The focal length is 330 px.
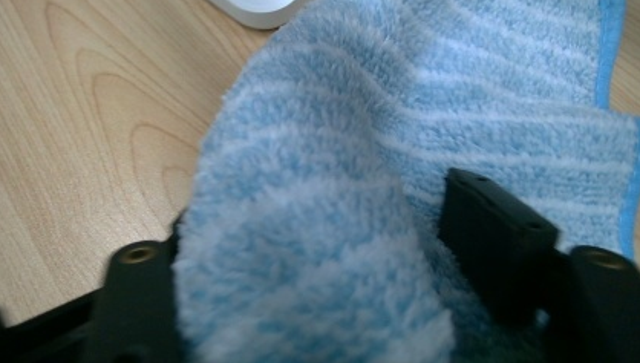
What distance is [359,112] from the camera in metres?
0.091

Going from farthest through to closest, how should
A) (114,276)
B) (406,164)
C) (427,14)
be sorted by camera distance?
(427,14) → (406,164) → (114,276)

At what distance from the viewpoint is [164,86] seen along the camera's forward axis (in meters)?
0.128

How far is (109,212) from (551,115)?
0.502 feet

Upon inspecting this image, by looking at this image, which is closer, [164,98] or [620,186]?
[620,186]

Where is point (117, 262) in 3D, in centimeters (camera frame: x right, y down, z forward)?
(-4.0, 1.6, 6.5)

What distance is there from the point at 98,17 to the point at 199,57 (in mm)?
49

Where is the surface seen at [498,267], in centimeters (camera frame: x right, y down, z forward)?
(3.9, 1.9, 7.3)

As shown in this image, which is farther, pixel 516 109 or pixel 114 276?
pixel 516 109

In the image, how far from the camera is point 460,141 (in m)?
0.107

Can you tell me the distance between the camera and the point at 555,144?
0.105 m

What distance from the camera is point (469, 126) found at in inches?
4.28

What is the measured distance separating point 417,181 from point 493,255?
0.104ft

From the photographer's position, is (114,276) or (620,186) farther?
(620,186)

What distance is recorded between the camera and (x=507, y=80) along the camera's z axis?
11.9 cm

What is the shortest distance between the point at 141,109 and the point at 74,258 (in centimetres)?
5.6

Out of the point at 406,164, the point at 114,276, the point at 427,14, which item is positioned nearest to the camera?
the point at 114,276

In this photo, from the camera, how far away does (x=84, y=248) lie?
0.350ft

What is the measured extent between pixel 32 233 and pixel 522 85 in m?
0.175

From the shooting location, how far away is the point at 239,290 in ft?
0.202

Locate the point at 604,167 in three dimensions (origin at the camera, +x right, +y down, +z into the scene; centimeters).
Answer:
(9.0, -0.4, 10.4)

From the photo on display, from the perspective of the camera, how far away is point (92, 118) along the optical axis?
0.123 meters

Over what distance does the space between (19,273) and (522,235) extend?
5.55 inches
